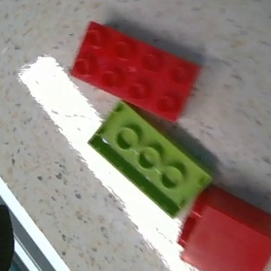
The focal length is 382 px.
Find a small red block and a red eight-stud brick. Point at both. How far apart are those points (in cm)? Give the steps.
Small red block: pixel (229, 239), depth ≈ 17.9 cm
Red eight-stud brick: pixel (135, 71), depth ≈ 19.7 cm
Offset across the image ≈ 9.2 cm
Depth offset = 19.7 - 17.9 = 1.8 cm
Straight-line distance = sqrt(offset across the image^2 + depth offset^2) = sqrt(9.2^2 + 1.8^2) = 9.4 cm
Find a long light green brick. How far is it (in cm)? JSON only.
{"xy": [148, 156], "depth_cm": 20.8}
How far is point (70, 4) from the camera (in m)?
0.223
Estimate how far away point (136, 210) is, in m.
0.220
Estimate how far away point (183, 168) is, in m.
0.204
